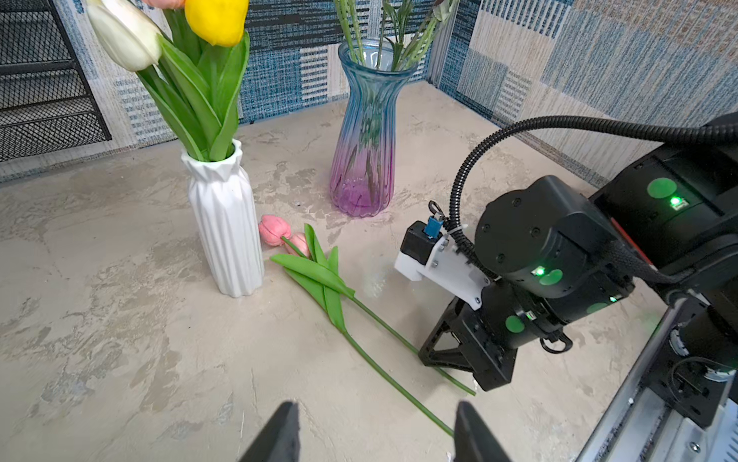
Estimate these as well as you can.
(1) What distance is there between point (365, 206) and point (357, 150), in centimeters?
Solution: It's about 8.8 cm.
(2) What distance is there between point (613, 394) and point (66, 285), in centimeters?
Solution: It's about 65.7 cm.
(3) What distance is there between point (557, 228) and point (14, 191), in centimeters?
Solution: It's about 69.4 cm.
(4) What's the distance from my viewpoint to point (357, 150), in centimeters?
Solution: Estimated at 47.6 cm.
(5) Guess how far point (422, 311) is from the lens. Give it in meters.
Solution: Somewhere near 0.436 m.
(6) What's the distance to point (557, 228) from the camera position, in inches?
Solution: It's roughly 7.4 in from the lens.
